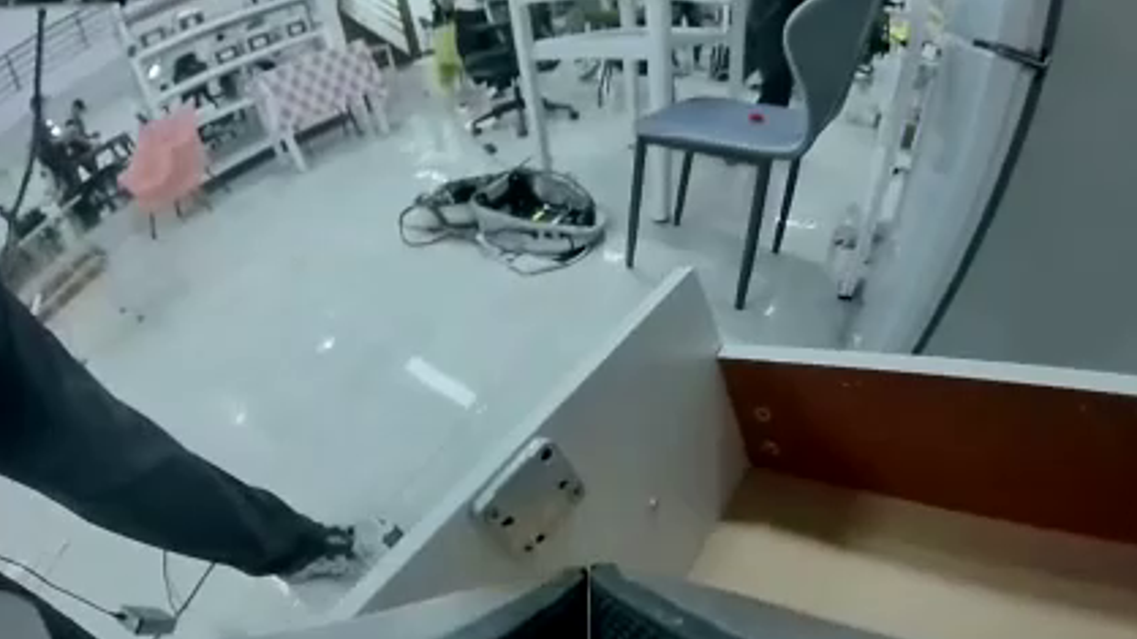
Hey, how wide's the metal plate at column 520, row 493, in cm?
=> Around 4.2 cm, I'd say.
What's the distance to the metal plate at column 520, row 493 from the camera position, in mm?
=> 151 mm, roughly.
